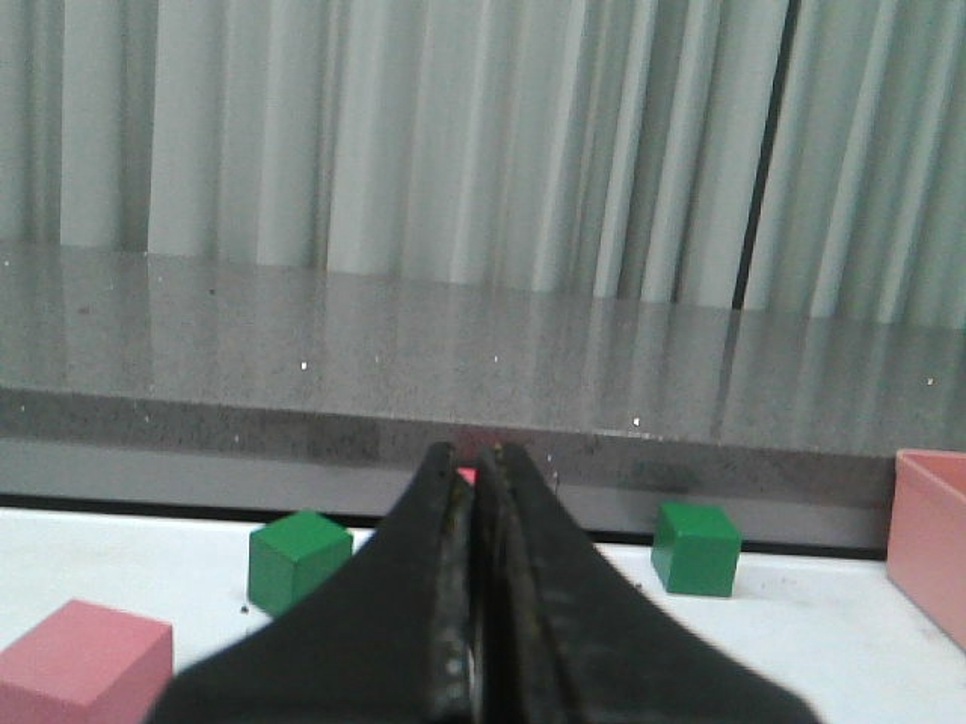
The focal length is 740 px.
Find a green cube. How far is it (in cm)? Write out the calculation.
Pixel: (696, 549)
Edge pixels: (692, 594), (700, 505)
Apparent span = √((700 − 692)² + (594 − 505)²) = 89 px
True span ≈ 6.5 cm
Distance from the camera = focal length × true span / apparent span = 740 × 6.5 / 89 = 54.0 cm
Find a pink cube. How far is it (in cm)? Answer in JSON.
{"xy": [92, 664], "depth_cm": 33.7}
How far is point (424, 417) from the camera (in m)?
0.581
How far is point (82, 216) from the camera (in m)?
1.129
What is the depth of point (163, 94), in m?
1.083
